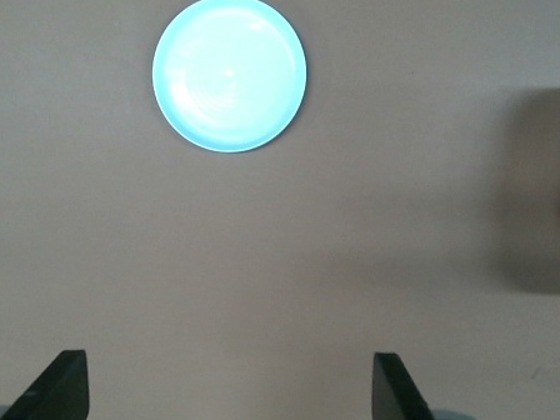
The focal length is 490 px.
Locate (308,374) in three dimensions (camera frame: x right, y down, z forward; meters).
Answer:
(0.037, 0.219, 0.652)

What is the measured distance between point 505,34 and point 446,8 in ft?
0.255

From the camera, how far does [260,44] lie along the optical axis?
0.579 meters

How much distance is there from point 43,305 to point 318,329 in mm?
369

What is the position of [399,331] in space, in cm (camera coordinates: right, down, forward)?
(15.5, 15.9, 64.3)

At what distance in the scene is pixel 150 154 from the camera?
608 mm

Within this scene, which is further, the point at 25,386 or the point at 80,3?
the point at 25,386

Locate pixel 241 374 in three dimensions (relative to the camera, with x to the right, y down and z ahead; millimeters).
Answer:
(-52, 220, 652)

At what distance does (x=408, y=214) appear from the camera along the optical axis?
61.9 centimetres

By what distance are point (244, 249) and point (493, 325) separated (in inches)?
13.28

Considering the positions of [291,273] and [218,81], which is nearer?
[218,81]

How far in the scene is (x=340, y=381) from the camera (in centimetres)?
65.3

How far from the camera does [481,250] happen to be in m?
0.626

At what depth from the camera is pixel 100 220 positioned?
62.1 cm

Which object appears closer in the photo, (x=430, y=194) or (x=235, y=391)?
(x=430, y=194)

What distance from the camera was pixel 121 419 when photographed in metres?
0.664

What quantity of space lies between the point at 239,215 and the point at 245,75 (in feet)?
0.573

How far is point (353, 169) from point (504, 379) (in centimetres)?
34.4

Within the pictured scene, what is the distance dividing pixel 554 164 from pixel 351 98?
0.264 meters

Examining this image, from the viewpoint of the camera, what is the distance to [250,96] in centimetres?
59.0

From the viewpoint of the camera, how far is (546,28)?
0.584 m
